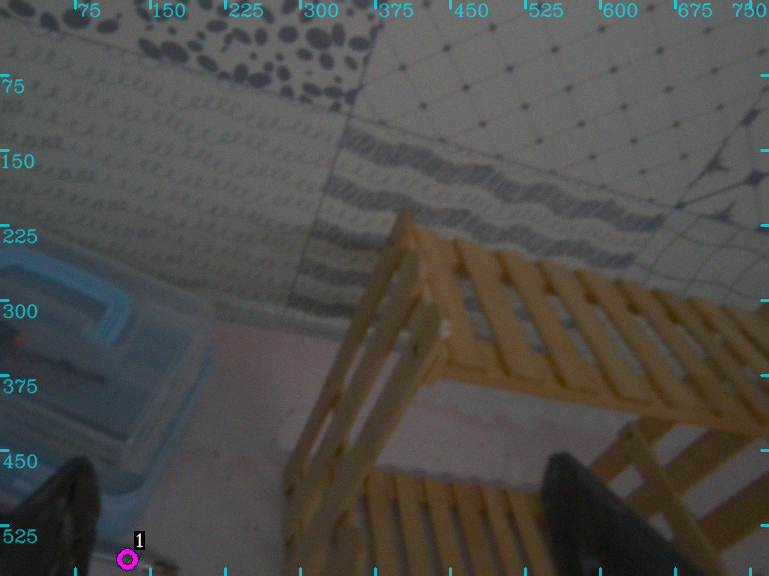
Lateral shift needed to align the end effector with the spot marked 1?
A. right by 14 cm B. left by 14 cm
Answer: B
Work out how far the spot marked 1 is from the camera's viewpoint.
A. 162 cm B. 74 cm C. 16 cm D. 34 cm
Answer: D
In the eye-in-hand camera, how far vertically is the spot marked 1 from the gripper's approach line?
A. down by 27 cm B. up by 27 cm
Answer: A
